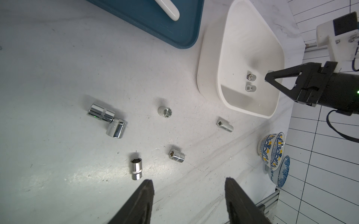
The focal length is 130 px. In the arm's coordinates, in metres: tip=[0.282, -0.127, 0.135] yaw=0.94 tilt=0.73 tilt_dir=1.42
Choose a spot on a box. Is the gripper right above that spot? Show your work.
Box: at (248, 52)
Spot straight below the gripper: (134, 137)
Error right in the image ≈ 0.282 m
Error up in the image ≈ 0.151 m
Image right, in the arm's axes = (cos(yaw), sin(yaw)) = (cos(0.94), sin(0.94)) = (0.590, 0.808)
Image up, in the arm's axes = (-sin(yaw), cos(yaw)) = (-0.808, 0.590)
Move = error right * image right + error up * image up = 0.282 * (0.590, 0.808) + 0.151 * (-0.808, 0.590) = (0.044, 0.317) m
Goal = tip + move = (0.282, -0.127) + (0.044, 0.317) = (0.326, 0.190) m
Distance to move = sqrt(0.044^2 + 0.317^2) = 0.320 m
Lined up (within 0.02 m)? 0.320 >= 0.02, so no
